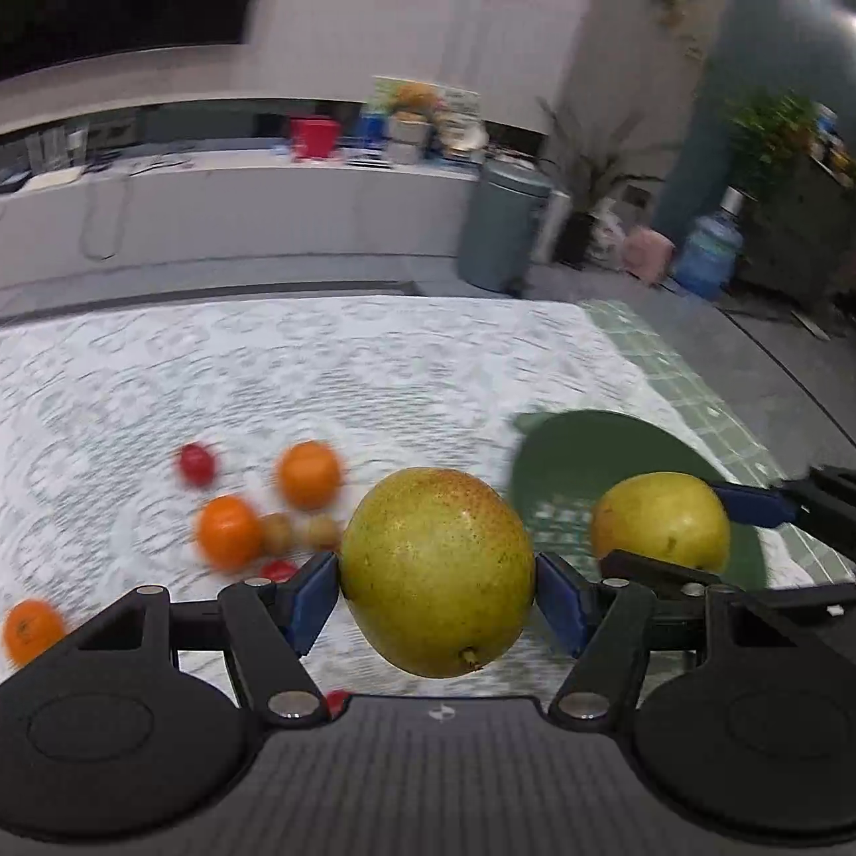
With a horizontal ruler's zero at the left edge of the photo, which has the larger reading, the fruit seen at (436, 561) or the green colander? Answer: the green colander
If the arm slides the orange seen at (307, 471) to the right in the image, does that move it toward or away from the green colander? Answer: toward
Poking the fruit seen at (436, 561) so it drifts toward the orange seen at (307, 471): right or left side, as the camera sees it? Answer: right
